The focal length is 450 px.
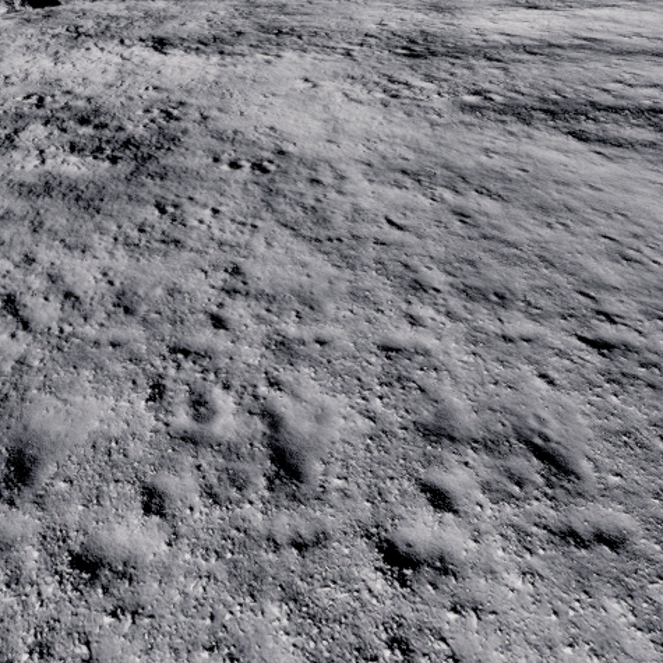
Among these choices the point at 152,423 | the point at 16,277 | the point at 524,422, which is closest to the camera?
the point at 524,422

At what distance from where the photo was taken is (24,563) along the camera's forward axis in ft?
19.7

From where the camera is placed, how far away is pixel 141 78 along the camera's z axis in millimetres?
27762

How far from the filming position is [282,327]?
9.45m

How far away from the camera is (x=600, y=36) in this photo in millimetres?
33605

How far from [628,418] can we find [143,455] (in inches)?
313

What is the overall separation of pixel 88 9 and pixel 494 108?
5243cm

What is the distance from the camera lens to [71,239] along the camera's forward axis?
12.9 m

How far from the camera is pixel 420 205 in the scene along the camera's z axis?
44.3ft

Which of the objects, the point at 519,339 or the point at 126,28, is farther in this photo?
the point at 126,28

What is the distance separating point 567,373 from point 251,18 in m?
50.9

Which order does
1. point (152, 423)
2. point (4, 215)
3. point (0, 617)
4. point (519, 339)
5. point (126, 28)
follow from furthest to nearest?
1. point (126, 28)
2. point (4, 215)
3. point (519, 339)
4. point (152, 423)
5. point (0, 617)

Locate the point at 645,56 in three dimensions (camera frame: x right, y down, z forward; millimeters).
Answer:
(20297, -17619, 28478)

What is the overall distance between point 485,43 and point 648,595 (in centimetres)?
3788

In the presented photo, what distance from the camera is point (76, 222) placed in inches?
540

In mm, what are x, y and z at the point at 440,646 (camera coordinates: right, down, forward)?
(1254, 3614, 4780)

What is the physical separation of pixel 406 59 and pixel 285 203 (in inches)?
859

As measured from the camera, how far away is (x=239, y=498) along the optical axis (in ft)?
21.2

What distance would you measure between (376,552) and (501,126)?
18.7m

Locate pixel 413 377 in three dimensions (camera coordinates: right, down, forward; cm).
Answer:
(154, 86, 808)

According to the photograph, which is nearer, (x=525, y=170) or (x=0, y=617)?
(x=0, y=617)

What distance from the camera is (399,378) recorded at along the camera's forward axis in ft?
26.5

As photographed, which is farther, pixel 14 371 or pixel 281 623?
pixel 14 371
